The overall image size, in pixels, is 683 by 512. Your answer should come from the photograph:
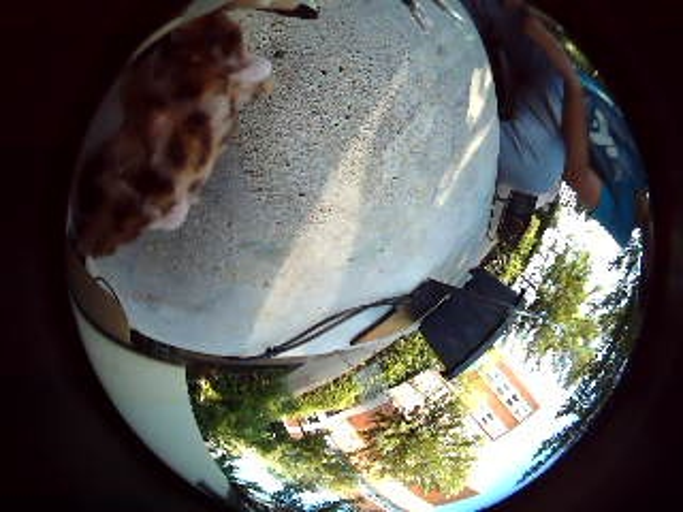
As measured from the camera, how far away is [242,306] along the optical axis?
0.128 meters

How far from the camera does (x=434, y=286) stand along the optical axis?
356 millimetres

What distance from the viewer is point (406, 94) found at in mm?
90

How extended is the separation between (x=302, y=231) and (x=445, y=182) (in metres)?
0.166

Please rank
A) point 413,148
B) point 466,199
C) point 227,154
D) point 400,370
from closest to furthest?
point 227,154, point 413,148, point 466,199, point 400,370

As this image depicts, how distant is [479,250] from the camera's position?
54.2cm

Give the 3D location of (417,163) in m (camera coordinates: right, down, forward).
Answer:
(0.056, -0.065, 0.133)

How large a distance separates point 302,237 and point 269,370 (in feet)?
7.662

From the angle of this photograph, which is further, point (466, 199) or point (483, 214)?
point (483, 214)

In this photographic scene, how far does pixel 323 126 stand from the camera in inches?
3.21

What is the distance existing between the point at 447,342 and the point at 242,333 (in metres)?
0.755

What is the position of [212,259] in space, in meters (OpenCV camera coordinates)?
(-0.103, 0.017, 0.089)

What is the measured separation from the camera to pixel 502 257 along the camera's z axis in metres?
2.981

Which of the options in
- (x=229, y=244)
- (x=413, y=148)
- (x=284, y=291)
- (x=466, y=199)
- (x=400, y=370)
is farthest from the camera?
(x=400, y=370)

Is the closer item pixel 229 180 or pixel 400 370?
pixel 229 180

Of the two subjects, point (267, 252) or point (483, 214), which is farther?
point (483, 214)

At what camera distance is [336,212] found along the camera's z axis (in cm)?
12.1

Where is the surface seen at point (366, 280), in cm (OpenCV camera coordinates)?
(1.3, 5.7, 19.9)

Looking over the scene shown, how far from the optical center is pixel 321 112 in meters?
0.076

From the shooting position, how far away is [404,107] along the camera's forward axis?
0.096 metres

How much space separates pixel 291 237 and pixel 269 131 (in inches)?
2.86

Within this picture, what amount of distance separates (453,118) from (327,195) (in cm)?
14.8

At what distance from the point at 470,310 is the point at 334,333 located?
0.620 m
